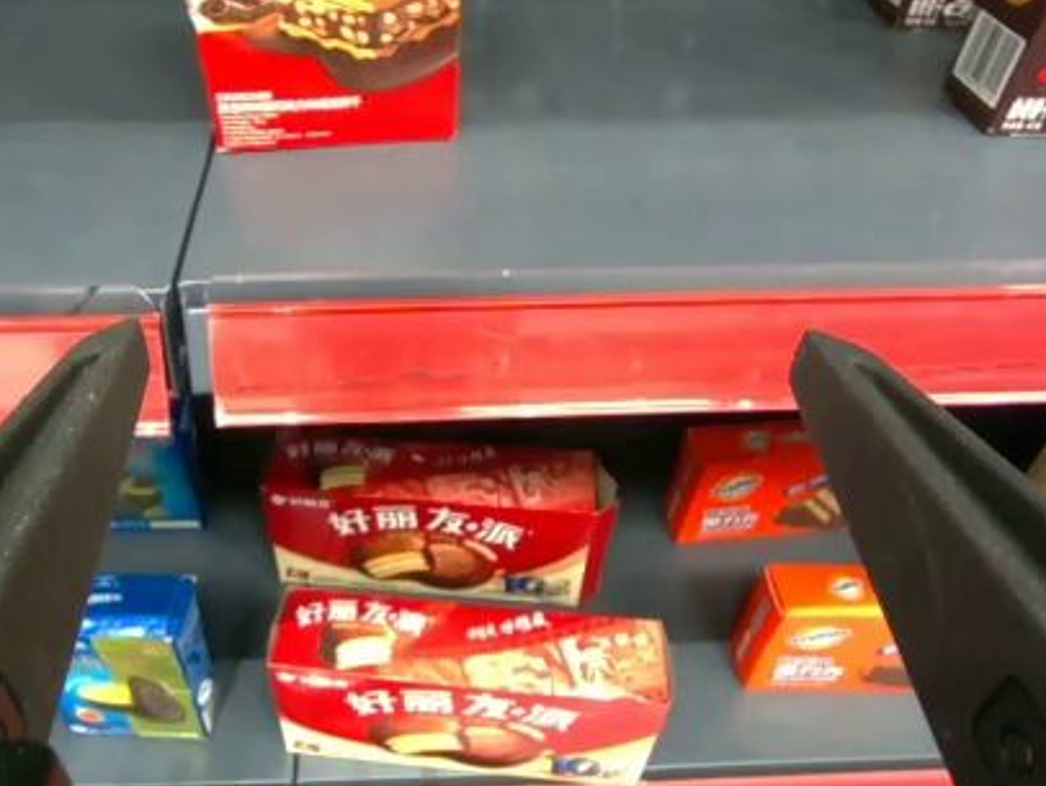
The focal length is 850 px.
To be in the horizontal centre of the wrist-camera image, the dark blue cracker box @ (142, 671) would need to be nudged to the right.
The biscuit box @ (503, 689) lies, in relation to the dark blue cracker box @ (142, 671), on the right side of it in the image.
